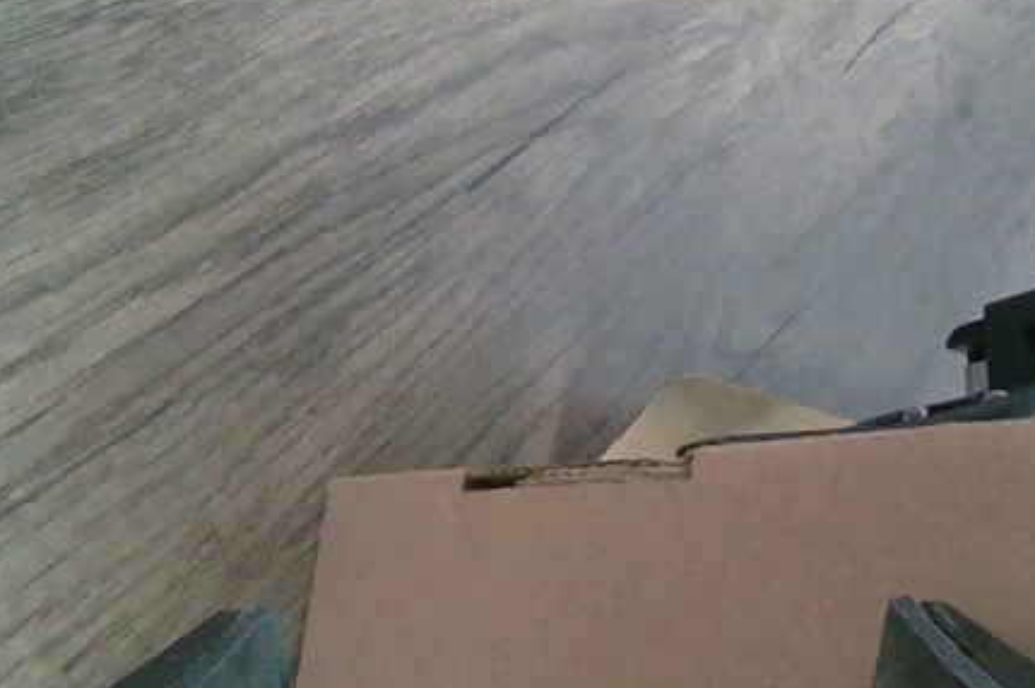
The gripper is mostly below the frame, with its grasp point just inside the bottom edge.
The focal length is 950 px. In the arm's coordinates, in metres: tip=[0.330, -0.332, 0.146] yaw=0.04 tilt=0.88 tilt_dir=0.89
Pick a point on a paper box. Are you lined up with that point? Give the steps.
Paper box: at (581, 672)
Spot straight below the gripper: (185, 575)
Offset right in the picture: about 0.028 m
Offset up in the picture: about -0.009 m
Picture right, in the arm's axes = (cos(yaw), sin(yaw)) = (cos(0.04), sin(0.04)) = (0.999, 0.040)
Picture up, in the arm's axes = (-sin(yaw), cos(yaw)) = (-0.040, 0.999)
Move = offset right * picture right + offset up * picture up = 0.028 * (0.999, 0.040) + (-0.009) * (-0.040, 0.999) = (0.028, -0.008) m
Goal = tip + move = (0.330, -0.332) + (0.028, -0.008) = (0.358, -0.340) m
Length of the move = sqrt(0.028^2 + (-0.008)^2) = 0.029 m
Lined up (within 0.02 m)? 0.029 >= 0.02, so no
